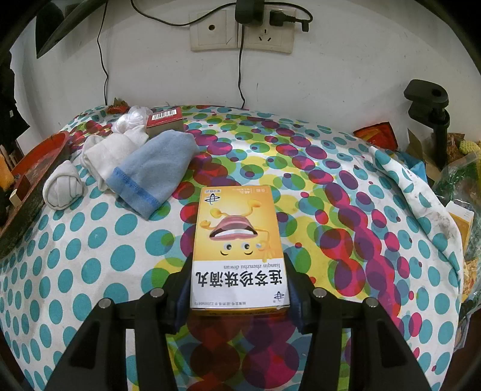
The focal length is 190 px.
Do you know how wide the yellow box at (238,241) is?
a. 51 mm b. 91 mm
a
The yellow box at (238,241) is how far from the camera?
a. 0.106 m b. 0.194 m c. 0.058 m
a
